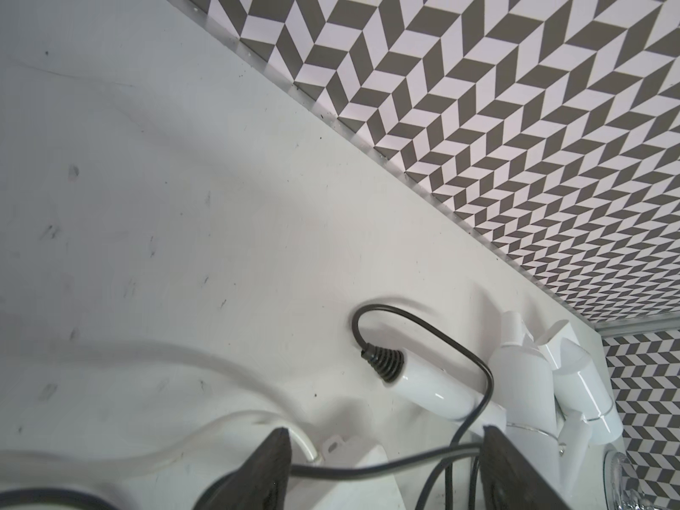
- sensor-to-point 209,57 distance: 24.4 centimetres
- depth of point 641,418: 56.8 centimetres
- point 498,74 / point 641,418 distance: 82.1 centimetres
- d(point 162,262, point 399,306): 19.4 centimetres
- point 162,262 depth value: 17.4 centimetres
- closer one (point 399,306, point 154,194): Point 154,194
